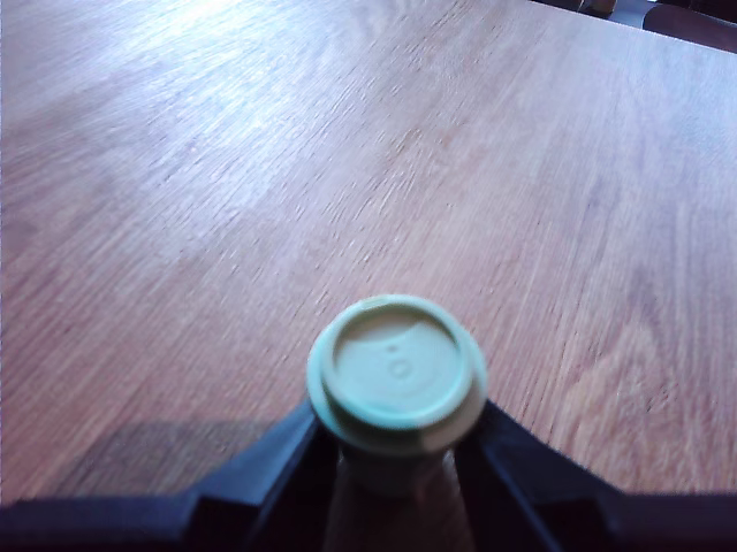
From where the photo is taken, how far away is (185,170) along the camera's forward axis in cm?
20.8

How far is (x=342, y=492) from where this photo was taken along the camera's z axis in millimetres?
128

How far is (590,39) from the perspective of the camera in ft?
1.080

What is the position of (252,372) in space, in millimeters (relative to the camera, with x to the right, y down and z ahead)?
(-32, 27, 149)

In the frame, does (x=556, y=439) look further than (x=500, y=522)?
Yes

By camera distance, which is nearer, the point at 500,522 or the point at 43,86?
the point at 500,522

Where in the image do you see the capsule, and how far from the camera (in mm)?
(396, 366), 95 mm

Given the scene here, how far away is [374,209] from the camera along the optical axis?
0.201 meters

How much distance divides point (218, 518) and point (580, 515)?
0.140ft

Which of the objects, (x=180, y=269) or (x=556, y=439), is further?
(x=180, y=269)

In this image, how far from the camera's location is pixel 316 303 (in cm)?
16.7

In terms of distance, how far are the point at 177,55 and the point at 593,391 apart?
252 millimetres

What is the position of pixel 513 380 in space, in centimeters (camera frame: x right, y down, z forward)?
(4.3, 3.0, 15.3)

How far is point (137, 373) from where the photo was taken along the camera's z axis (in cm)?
14.6

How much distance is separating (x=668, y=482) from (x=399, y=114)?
0.607 feet

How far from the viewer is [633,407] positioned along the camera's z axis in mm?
150

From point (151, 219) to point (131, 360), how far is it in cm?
6.1

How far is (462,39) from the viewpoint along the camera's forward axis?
1.032 feet
